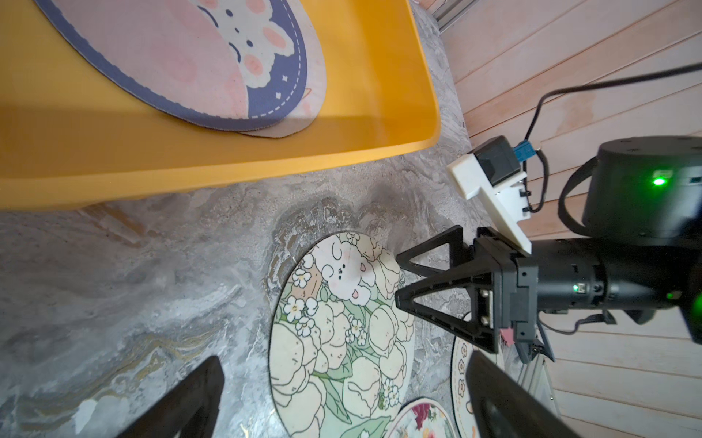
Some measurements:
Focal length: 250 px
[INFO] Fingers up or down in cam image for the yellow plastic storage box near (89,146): up
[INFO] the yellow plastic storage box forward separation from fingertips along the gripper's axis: 7cm
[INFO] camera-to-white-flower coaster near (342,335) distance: 22cm
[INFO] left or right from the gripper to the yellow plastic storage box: left
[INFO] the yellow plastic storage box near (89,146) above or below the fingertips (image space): above
